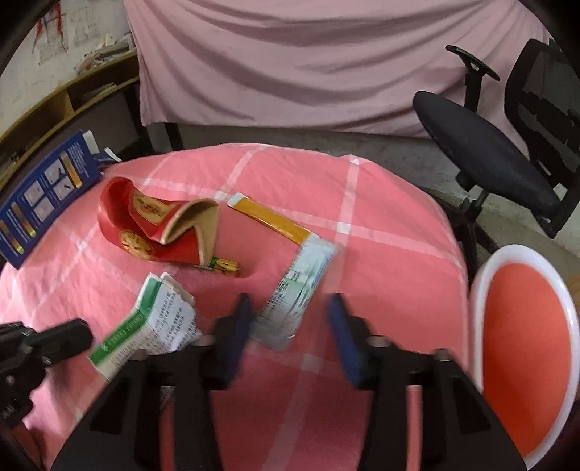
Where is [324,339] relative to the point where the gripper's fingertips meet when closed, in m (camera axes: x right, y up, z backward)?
(0.018, -0.014, 0.023)

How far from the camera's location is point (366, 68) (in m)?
0.590

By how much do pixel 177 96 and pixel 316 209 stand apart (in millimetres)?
1038

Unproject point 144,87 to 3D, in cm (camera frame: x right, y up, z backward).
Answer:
(-66.4, 71.6, -67.9)

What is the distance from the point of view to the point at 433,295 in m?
0.123

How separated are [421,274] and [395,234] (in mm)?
38

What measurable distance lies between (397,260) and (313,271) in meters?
0.062

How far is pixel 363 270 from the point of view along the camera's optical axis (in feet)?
0.450

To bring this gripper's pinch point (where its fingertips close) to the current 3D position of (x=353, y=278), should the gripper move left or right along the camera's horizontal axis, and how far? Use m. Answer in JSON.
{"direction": "right", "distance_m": 0.040}

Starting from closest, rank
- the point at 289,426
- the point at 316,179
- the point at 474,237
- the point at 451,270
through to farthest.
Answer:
1. the point at 289,426
2. the point at 451,270
3. the point at 316,179
4. the point at 474,237

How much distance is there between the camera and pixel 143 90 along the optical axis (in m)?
0.686

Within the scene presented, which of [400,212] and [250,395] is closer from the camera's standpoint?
[250,395]

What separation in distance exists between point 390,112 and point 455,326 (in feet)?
2.745

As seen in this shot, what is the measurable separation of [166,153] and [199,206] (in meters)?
1.406

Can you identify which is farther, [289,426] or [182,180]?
[182,180]

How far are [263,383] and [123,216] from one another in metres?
0.128

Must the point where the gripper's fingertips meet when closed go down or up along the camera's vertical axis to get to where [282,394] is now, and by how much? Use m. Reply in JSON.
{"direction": "down", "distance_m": 0.035}

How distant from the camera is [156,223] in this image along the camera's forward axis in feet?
0.419

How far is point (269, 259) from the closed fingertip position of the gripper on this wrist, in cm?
3.2

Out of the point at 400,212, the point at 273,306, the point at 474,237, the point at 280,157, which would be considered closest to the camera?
the point at 273,306

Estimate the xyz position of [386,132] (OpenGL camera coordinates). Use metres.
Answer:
(0.398, 0.441, -0.760)

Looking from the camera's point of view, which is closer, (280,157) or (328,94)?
(280,157)

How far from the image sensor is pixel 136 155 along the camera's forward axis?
1.124m

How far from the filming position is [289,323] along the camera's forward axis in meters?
0.111

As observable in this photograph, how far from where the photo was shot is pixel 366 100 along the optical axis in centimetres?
68.2

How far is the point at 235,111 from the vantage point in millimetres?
833

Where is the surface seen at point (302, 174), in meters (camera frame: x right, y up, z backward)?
(0.013, 0.062, -0.199)
